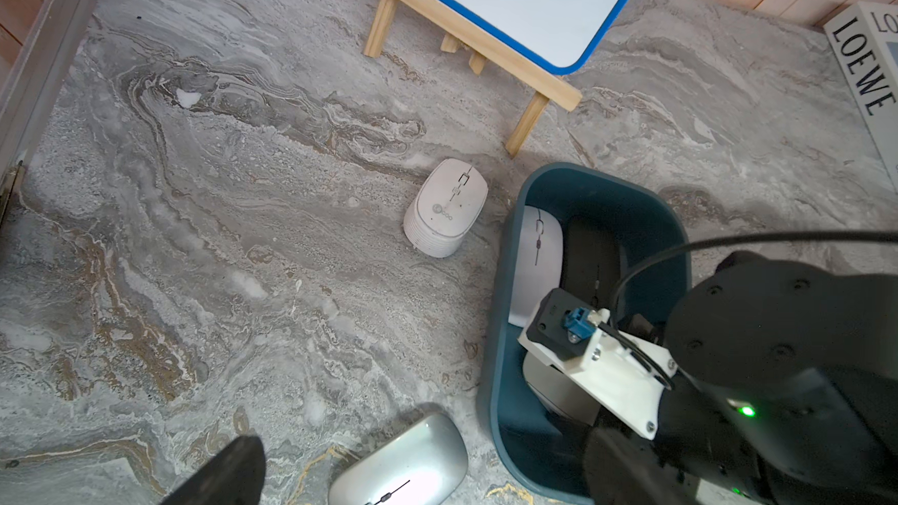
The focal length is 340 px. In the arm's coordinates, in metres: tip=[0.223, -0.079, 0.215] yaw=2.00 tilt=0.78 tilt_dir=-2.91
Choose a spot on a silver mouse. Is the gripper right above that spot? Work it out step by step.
Silver mouse: pixel (391, 489)
Going straight down, the gripper lands at: (381, 385)
Error right in the picture ≈ 0.008 m
Error up in the picture ≈ -0.066 m
Picture right, in the arm's axes = (cos(yaw), sin(yaw)) = (cos(2.00), sin(2.00)) = (-0.416, 0.909)
Picture up, in the arm's axes = (-sin(yaw), cos(yaw)) = (-0.909, -0.416)
Move = error right × picture right + error up × picture up = 0.008 × (-0.416, 0.909) + (-0.066) × (-0.909, -0.416) = (0.057, 0.035) m
New position = tip + move = (0.223, -0.079) + (0.057, 0.035) = (0.280, -0.044) m
Length of the move = √(0.057² + 0.035²) = 0.067 m
Lined up (within 0.02 m)? 0.067 ≥ 0.02, so no
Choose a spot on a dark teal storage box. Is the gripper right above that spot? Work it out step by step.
Dark teal storage box: pixel (569, 190)
Going straight down, the gripper lands at: (381, 385)
Error right in the picture ≈ 0.166 m
Error up in the picture ≈ 0.159 m
Picture right, in the arm's axes = (cos(yaw), sin(yaw)) = (cos(2.00), sin(2.00)) = (-0.416, 0.909)
Picture up, in the arm's axes = (-sin(yaw), cos(yaw)) = (-0.909, -0.416)
Move = error right × picture right + error up × picture up = 0.166 × (-0.416, 0.909) + 0.159 × (-0.909, -0.416) = (-0.214, 0.085) m
New position = tip + move = (0.223, -0.079) + (-0.214, 0.085) = (0.009, 0.006) m
Length of the move = √((-0.214)² + 0.085²) = 0.230 m
Lined up (within 0.02 m)? 0.230 ≥ 0.02, so no
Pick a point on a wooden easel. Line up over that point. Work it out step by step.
Wooden easel: pixel (466, 34)
Going straight down, the gripper lands at: (381, 385)
Error right in the picture ≈ 0.058 m
Error up in the picture ≈ 0.264 m
Picture right, in the arm's axes = (cos(yaw), sin(yaw)) = (cos(2.00), sin(2.00)) = (-0.416, 0.909)
Picture up, in the arm's axes = (-sin(yaw), cos(yaw)) = (-0.909, -0.416)
Move = error right × picture right + error up × picture up = 0.058 × (-0.416, 0.909) + 0.264 × (-0.909, -0.416) = (-0.264, -0.057) m
New position = tip + move = (0.223, -0.079) + (-0.264, -0.057) = (-0.041, -0.136) m
Length of the move = √((-0.264)² + (-0.057)²) = 0.270 m
Lined up before the move (within 0.02 m)? 0.270 ≥ 0.02, so no
